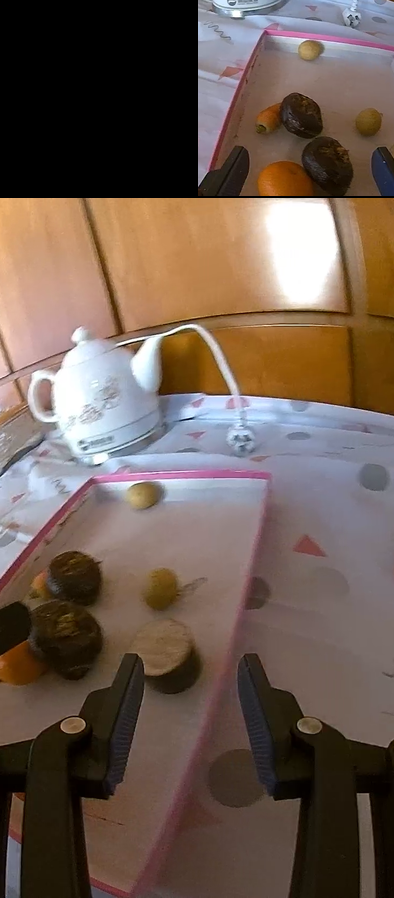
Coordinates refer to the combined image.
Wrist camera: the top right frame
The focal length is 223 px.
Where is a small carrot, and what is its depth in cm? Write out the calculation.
Pixel: (269, 117)
Edges: (268, 107), (268, 133)
Size in the image = 133 − 107 = 26 px
Physical size ≈ 2.3 cm
Distance = focal length × physical size / size in the image = 223 × 2.3 / 26 = 19.7 cm
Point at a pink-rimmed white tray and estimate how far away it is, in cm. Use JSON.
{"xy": [347, 79], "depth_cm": 27.2}
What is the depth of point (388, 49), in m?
0.290
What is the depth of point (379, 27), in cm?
40.1
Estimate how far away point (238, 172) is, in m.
0.097
